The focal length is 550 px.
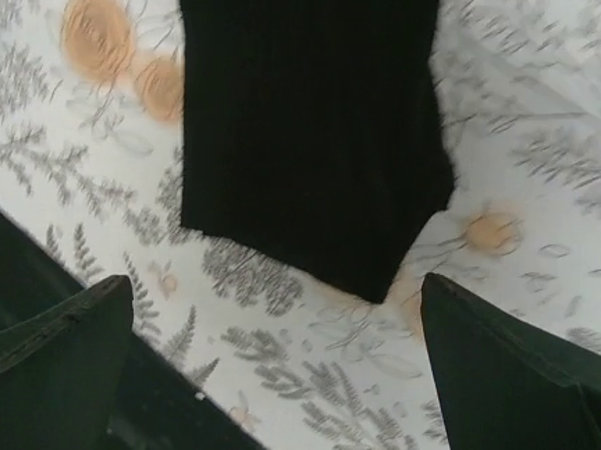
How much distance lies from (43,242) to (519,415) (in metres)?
0.258

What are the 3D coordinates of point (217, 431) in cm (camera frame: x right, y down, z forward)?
(-4.2, 10.5, 27.6)

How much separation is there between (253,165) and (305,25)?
2.29 inches

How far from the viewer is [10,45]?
0.830ft

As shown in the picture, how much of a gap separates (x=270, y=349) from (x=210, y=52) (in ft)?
0.434

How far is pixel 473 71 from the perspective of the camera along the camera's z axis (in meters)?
0.187

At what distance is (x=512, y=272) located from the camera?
0.202m

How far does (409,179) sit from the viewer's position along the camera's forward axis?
7.87 inches

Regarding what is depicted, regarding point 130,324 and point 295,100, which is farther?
point 295,100

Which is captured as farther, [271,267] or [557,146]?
[271,267]

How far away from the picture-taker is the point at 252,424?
0.876 ft

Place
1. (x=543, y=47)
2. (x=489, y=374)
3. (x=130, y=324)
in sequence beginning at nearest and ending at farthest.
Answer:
(x=489, y=374) < (x=130, y=324) < (x=543, y=47)

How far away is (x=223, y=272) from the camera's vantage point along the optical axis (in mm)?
247

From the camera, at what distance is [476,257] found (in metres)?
0.205

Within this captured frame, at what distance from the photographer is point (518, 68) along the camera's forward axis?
18.2 cm

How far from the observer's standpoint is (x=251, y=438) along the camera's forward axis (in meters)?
0.270

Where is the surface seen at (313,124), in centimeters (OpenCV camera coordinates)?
(0.5, -3.8, 20.4)

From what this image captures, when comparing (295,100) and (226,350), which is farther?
(226,350)

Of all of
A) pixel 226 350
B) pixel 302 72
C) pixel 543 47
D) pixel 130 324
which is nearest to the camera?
pixel 130 324

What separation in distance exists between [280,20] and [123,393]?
0.211 meters

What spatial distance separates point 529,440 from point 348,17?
14.5 centimetres

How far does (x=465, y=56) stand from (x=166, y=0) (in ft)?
0.394

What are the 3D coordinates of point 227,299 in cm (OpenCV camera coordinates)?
(-3.4, 3.4, 25.1)
